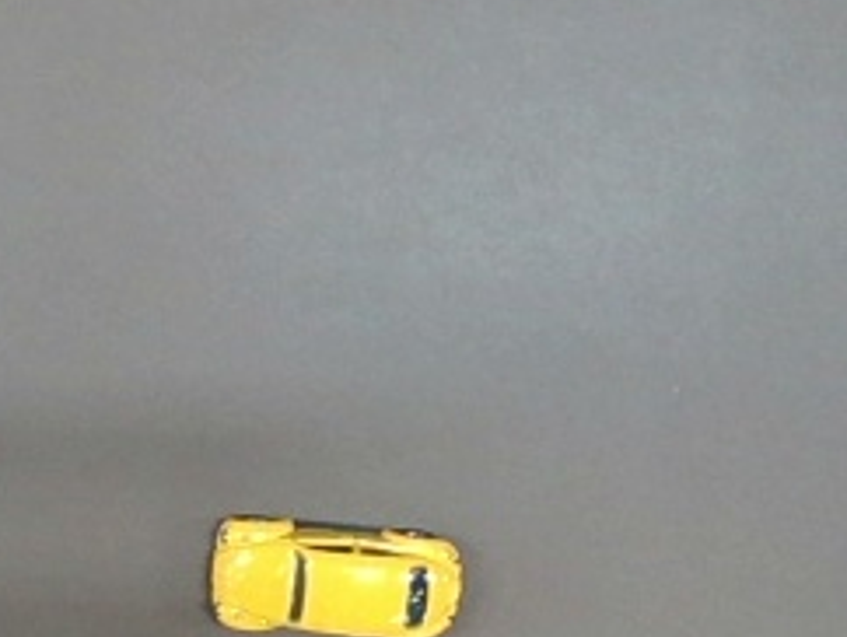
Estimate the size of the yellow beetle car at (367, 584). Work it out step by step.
Physical size ≈ 10.9 cm
Edge pixels: (208, 570), (462, 593)
Size in the image = √((462 − 208)² + (593 − 570)²) = 255 px
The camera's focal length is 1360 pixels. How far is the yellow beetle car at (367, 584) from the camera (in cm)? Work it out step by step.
Depth = focal length × physical size ÷ size in the image = 1360 × 10.9 ÷ 255 = 58.1 cm
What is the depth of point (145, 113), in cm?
57.8
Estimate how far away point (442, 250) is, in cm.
58.5
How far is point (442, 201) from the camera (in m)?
0.583
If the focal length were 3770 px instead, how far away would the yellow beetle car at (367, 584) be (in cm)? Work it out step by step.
Depth = focal length × physical size ÷ size in the image = 3770 × 10.9 ÷ 255 = 161.1 cm
